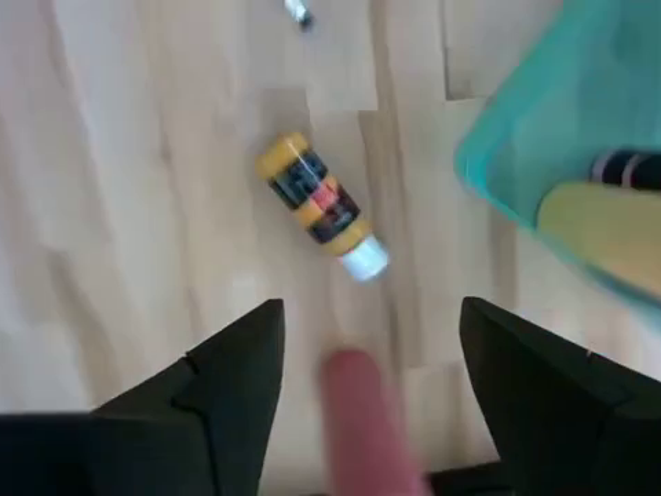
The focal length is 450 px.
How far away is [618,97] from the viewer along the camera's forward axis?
0.289m

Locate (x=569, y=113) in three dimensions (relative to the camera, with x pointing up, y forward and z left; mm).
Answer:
(89, 289, -158)

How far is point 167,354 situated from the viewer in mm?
310

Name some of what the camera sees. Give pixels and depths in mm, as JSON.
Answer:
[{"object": "dark label", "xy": [300, 179], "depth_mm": 254}]

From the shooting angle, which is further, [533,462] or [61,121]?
[61,121]

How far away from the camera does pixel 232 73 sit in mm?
268

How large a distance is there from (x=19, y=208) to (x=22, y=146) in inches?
1.50

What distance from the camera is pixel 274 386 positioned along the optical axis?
0.094m

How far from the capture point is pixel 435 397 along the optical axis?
336 mm

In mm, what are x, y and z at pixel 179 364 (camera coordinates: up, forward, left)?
(-19, 72, 24)

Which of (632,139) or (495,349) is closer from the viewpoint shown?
(495,349)

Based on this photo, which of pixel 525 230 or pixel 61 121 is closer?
pixel 61 121

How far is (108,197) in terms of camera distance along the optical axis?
0.281 m

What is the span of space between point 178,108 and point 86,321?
6.05 inches

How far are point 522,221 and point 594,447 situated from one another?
0.864 ft

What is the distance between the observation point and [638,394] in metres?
0.062

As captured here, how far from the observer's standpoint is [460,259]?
31.0 centimetres

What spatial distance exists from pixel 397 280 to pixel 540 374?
237 mm
